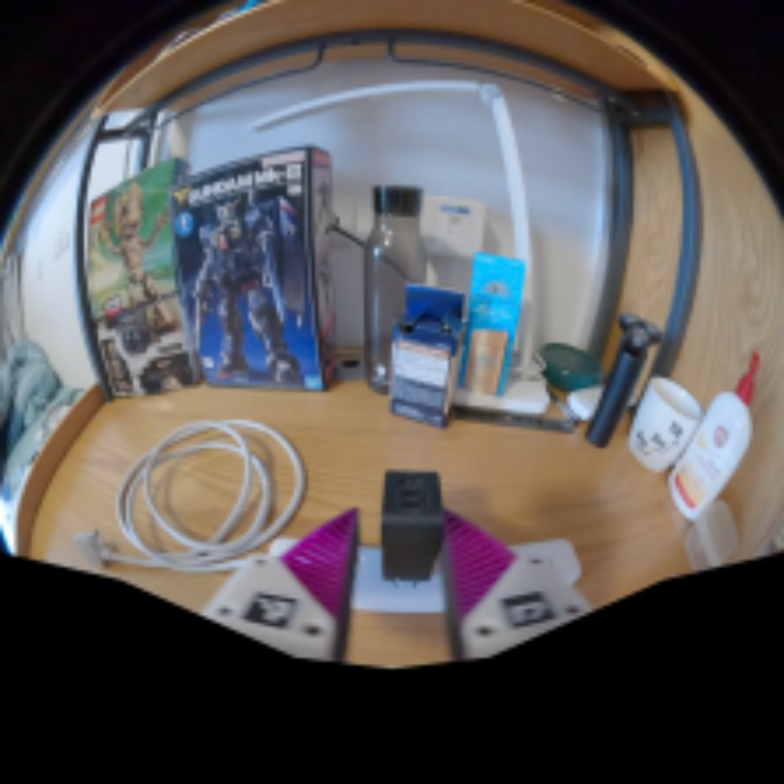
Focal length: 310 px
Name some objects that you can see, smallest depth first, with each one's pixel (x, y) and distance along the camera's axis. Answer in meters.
white coiled cable: [218, 554]; 0.184 m
black electric shaver: [638, 337]; 0.227 m
Gundam model kit box: [250, 232]; 0.271 m
dark blue small box: [428, 334]; 0.290 m
light blue box: [495, 302]; 0.300 m
grey transparent bottle: [393, 250]; 0.304 m
white desk lamp: [530, 397]; 0.358 m
green bowl: [568, 369]; 0.397 m

